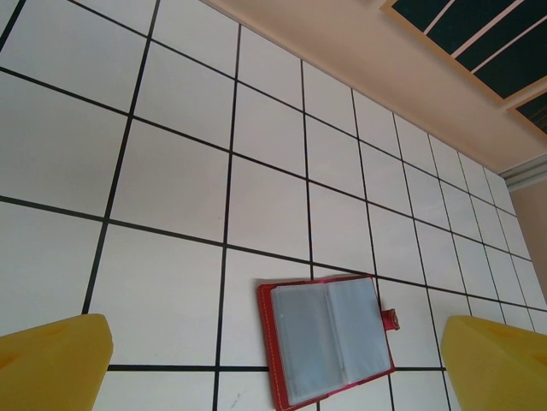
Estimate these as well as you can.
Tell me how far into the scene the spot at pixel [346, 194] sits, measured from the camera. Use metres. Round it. The distance from the camera to the spot at pixel [346, 194] is 0.43 m.
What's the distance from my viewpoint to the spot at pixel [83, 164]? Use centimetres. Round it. The spot at pixel [83, 164] is at a depth of 26 cm.
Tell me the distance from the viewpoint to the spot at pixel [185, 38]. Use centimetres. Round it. In this image, the depth of the spot at pixel [185, 38] is roughly 37 cm.
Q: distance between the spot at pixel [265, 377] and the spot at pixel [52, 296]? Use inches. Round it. The distance of the spot at pixel [265, 377] from the spot at pixel [52, 296] is about 7 in.
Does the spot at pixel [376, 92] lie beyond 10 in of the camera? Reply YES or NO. YES
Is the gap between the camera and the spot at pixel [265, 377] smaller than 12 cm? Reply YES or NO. NO
